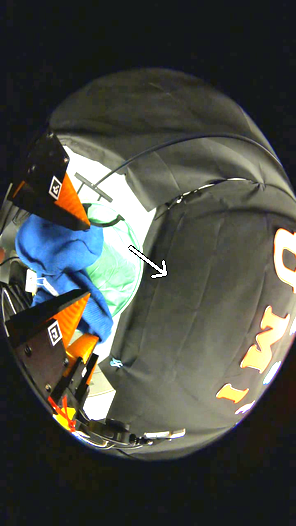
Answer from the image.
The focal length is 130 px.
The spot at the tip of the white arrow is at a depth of 86 centimetres.
